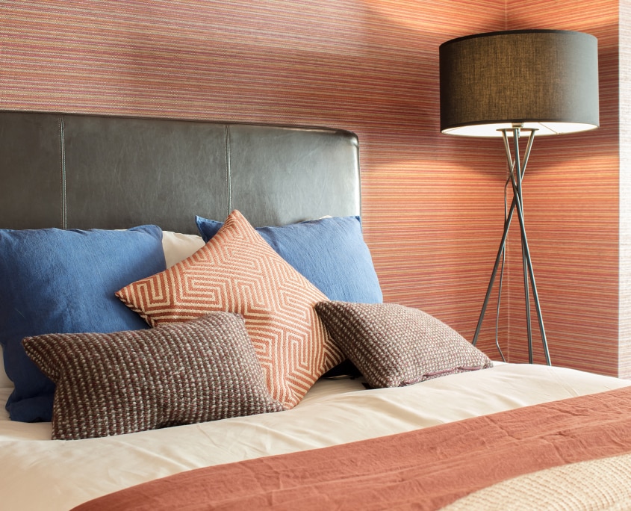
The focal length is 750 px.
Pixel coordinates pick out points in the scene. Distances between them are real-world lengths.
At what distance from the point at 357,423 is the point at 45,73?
1.64 m

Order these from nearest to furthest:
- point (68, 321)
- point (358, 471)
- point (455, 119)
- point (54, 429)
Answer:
point (358, 471) < point (54, 429) < point (68, 321) < point (455, 119)

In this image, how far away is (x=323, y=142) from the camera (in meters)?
2.80

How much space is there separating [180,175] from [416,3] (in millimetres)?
1435

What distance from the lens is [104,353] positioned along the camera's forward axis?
1552mm

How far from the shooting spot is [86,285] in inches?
72.4

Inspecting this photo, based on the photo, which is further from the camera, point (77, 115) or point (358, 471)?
point (77, 115)

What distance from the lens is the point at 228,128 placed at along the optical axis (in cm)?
260

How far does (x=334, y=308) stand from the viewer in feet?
6.57

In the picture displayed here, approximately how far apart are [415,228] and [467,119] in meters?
0.68

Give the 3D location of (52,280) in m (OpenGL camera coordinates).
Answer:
(-0.64, -0.06, -1.82)

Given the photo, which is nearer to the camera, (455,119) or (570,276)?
(455,119)

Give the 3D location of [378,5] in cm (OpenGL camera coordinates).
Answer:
(26, 105, -314)

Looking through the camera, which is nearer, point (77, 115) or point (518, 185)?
point (77, 115)

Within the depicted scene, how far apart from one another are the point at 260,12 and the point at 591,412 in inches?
78.8

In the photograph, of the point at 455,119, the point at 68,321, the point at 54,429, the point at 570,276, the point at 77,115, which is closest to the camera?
the point at 54,429

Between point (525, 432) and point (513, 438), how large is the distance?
0.05 m

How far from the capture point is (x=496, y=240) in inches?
141

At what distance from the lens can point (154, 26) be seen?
2.64m

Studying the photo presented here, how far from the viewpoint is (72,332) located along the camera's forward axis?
1.77m

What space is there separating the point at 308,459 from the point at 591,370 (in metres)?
2.38

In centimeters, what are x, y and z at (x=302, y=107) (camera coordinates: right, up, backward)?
(-5, 59, -296)

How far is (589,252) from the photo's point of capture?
3.26 meters
